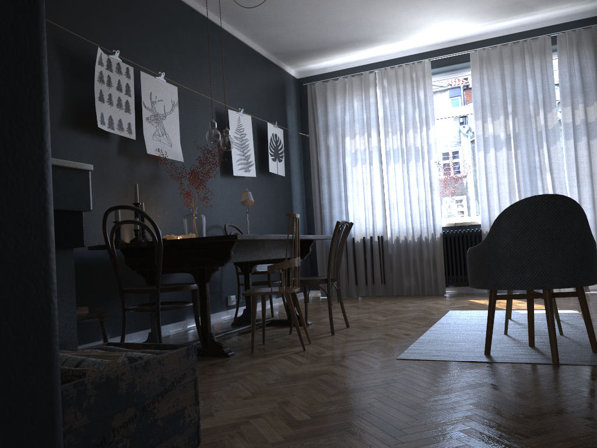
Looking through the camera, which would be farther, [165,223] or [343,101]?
[343,101]

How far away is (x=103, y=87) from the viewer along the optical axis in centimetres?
361

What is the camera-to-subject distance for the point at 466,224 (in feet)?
19.8

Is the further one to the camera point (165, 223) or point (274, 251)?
point (165, 223)

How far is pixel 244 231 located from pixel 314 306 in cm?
112

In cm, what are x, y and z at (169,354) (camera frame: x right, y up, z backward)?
(-39, -37, -156)

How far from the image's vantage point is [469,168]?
6053mm

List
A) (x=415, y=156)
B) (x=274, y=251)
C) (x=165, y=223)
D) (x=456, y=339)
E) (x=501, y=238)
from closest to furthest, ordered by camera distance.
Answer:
(x=501, y=238)
(x=456, y=339)
(x=274, y=251)
(x=165, y=223)
(x=415, y=156)

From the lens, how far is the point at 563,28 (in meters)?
5.69

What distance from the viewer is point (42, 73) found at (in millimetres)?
1126

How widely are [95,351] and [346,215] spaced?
5096mm

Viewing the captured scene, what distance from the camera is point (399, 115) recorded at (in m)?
6.21

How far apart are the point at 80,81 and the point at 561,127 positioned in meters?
5.07

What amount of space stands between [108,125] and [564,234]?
2953 millimetres

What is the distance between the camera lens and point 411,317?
433 cm

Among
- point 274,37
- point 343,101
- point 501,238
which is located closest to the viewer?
point 501,238

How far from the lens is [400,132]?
6.21 meters

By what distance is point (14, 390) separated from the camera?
39.9 inches

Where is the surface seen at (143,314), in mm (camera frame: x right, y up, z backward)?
(-1185, -627, -3959)

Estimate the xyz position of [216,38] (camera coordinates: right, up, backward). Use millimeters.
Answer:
(-828, 1941, -5189)

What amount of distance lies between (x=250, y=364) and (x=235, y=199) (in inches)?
107

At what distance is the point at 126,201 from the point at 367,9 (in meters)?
3.12

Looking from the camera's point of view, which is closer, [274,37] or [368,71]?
[274,37]
